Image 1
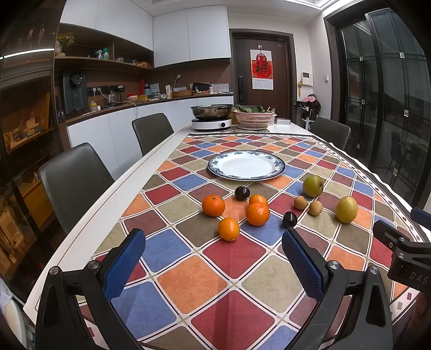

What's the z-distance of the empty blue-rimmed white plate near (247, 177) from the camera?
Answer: 0.404 m.
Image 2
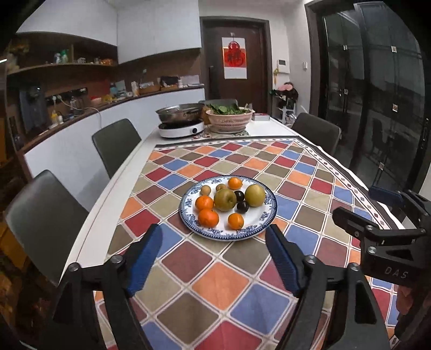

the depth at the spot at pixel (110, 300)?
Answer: 0.047 m.
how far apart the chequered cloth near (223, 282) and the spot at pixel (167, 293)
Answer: 0.091 m.
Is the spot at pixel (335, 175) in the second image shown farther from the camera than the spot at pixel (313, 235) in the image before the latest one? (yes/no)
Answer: Yes.
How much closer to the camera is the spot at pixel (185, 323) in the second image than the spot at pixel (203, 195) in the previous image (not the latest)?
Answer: 0.182 m.
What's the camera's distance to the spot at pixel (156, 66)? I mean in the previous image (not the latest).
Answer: 1.686 m.
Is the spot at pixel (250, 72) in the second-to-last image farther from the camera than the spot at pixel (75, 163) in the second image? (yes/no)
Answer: Yes.
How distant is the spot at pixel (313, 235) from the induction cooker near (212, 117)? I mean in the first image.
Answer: 0.842 m.
